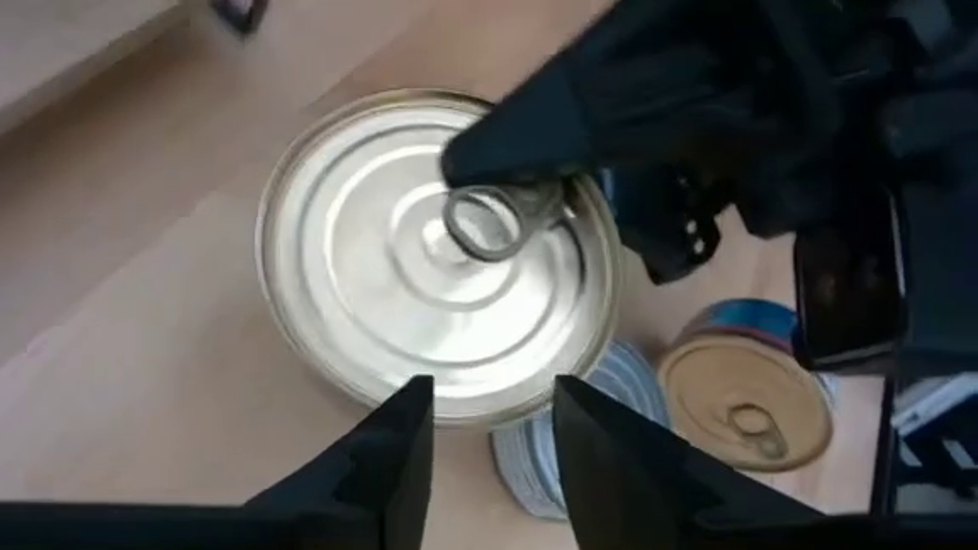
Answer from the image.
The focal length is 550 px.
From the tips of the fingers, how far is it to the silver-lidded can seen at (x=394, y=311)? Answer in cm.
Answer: 3
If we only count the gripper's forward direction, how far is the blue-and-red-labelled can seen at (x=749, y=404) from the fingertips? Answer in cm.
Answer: 15
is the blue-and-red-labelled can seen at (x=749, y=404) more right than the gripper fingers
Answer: Yep.
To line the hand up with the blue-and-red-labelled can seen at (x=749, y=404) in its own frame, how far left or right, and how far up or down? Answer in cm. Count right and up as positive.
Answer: (15, -8)
